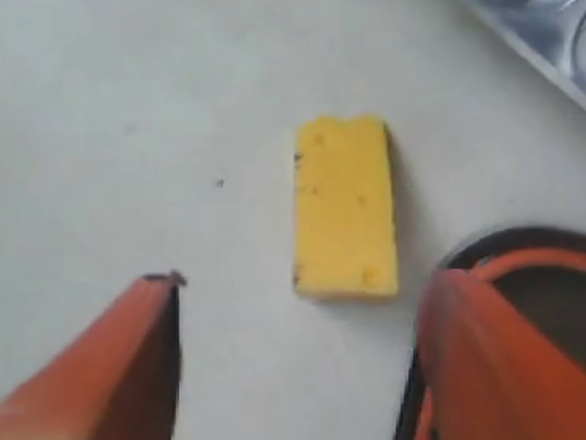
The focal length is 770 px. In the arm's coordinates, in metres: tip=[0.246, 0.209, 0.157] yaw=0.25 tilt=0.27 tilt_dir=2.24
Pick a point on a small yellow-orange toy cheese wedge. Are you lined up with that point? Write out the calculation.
Small yellow-orange toy cheese wedge: at (344, 230)
Going straight down, the gripper lands at: (351, 173)
Offset right in the picture: about -0.001 m
Offset up in the picture: about -0.016 m
Picture right, in the arm's axes = (cos(yaw), sin(yaw)) = (cos(0.25), sin(0.25)) = (0.969, 0.247)
Picture up, in the arm's axes = (-sin(yaw), cos(yaw)) = (-0.247, 0.969)
Move = offset right * picture right + offset up * picture up = -0.001 * (0.969, 0.247) + (-0.016) * (-0.247, 0.969) = (0.003, -0.016) m
Goal = tip + move = (0.246, 0.209) + (0.003, -0.016) = (0.249, 0.193) m
Length of the move = sqrt(0.003^2 + (-0.016)^2) = 0.016 m
Lined up (within 0.02 m)? 0.016 < 0.02, so yes
